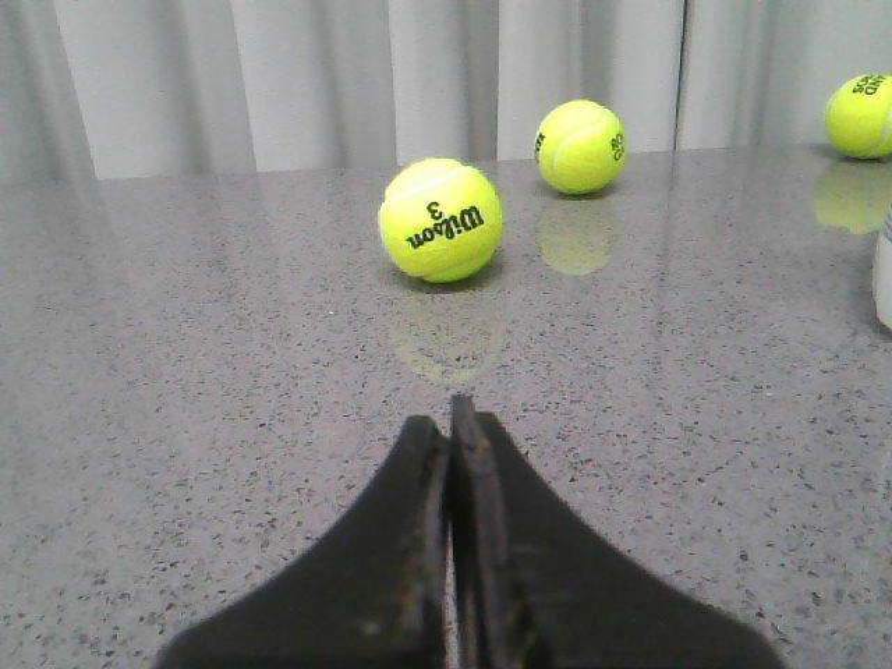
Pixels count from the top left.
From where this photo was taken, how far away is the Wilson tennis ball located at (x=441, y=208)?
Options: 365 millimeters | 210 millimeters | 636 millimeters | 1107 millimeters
365 millimeters
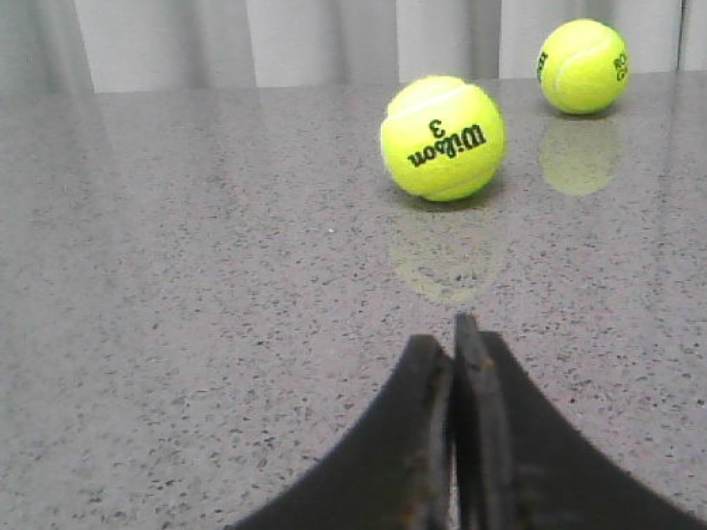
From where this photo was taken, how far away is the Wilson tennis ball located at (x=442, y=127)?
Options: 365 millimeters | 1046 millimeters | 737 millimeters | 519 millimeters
365 millimeters
